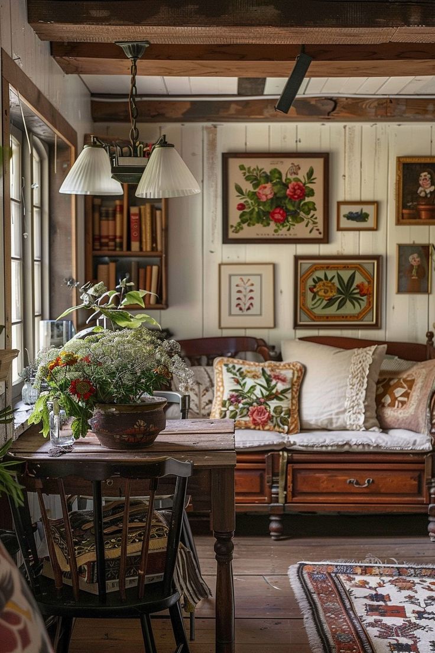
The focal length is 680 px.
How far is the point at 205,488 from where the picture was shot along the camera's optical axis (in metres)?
2.36

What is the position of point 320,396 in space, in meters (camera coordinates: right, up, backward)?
(0.63, -0.43, -4.15)

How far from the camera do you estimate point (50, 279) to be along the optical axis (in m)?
3.81

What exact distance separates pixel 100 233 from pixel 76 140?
682mm

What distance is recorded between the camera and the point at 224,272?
4.68 m

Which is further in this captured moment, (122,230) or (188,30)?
(122,230)

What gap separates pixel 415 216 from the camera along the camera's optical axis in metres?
4.62

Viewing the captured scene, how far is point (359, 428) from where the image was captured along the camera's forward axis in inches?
159

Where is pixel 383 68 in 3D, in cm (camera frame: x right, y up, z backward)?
(84, 131, -346)

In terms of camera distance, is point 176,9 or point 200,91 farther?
point 200,91

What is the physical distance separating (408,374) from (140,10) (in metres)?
2.58

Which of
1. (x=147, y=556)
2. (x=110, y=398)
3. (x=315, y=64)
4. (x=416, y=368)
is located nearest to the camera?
(x=147, y=556)

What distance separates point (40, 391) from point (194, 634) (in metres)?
1.17

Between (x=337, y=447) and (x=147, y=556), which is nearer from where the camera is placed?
(x=147, y=556)

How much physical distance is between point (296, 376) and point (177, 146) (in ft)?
5.78

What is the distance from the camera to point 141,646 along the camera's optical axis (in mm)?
2689

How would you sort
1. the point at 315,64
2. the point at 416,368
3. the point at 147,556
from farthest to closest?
1. the point at 416,368
2. the point at 315,64
3. the point at 147,556

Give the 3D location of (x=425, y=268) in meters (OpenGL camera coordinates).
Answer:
(1.42, 0.40, -4.68)

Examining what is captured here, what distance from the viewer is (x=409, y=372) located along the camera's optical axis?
13.8 feet

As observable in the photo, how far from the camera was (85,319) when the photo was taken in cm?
442

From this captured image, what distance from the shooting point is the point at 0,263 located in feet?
8.10

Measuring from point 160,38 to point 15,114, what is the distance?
729mm

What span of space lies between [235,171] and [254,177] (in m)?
0.13
